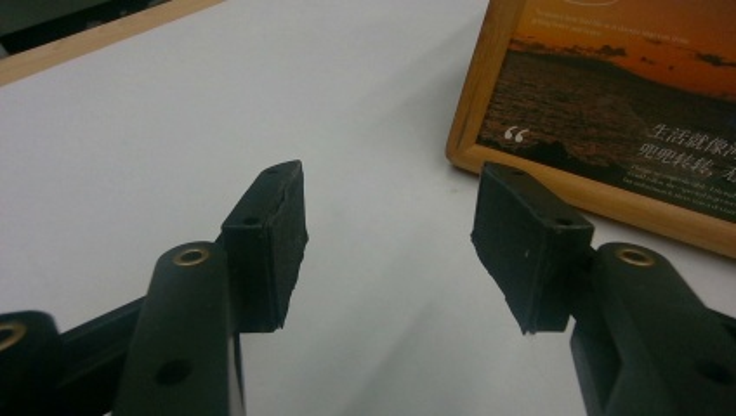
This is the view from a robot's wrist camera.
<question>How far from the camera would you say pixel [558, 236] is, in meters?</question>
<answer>About 0.078 m.</answer>
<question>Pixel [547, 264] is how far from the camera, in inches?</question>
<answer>Pixel [547, 264] sits about 3.1 in away.</answer>
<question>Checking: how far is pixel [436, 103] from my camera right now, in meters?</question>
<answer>About 0.256 m.</answer>
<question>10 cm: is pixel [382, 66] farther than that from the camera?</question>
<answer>yep</answer>
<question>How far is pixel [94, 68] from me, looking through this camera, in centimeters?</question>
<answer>28.5 cm, roughly.</answer>
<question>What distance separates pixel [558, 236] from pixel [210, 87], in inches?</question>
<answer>10.2 in</answer>
